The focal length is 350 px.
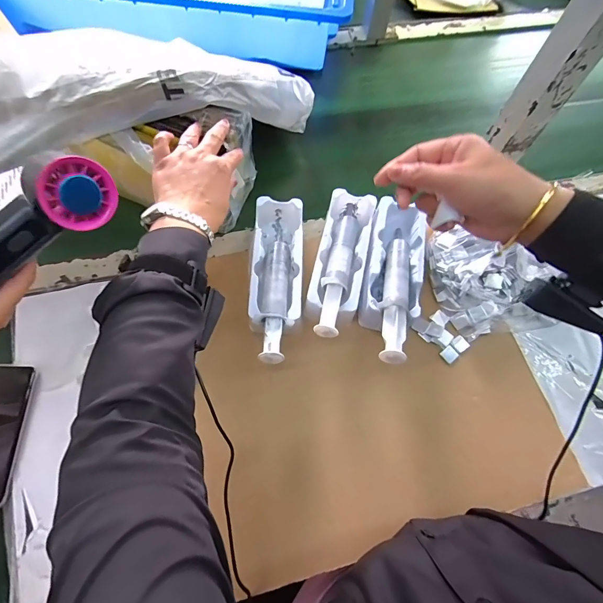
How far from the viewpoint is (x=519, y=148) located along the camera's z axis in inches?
17.48

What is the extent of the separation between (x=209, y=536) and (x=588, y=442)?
48.8 cm

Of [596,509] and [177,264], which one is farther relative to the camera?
[596,509]

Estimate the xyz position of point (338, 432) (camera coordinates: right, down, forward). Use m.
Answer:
(0.047, 0.167, 0.435)

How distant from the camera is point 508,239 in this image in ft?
1.028

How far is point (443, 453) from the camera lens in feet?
1.374

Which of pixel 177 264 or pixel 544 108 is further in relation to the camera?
pixel 544 108

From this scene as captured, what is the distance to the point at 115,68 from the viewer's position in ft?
1.477

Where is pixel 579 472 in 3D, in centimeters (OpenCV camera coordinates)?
(33.9, 21.0, 42.0)

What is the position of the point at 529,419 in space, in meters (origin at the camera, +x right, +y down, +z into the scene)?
(0.292, 0.153, 0.442)

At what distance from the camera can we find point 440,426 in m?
0.432

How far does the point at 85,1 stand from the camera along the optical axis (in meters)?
0.606

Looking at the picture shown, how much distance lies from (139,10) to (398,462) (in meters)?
0.824

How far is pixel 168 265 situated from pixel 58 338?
271 millimetres

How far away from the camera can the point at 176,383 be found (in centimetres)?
27.1

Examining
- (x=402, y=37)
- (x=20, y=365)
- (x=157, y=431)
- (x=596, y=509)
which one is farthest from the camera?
(x=596, y=509)

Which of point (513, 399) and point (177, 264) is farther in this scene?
point (513, 399)

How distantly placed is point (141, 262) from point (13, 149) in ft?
0.987

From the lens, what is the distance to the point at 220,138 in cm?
43.9

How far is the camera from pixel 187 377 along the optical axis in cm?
28.7

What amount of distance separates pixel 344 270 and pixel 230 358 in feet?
0.625

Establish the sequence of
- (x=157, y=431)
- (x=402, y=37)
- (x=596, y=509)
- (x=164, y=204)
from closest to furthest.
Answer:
1. (x=157, y=431)
2. (x=164, y=204)
3. (x=402, y=37)
4. (x=596, y=509)

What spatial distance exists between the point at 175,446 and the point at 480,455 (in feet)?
1.217
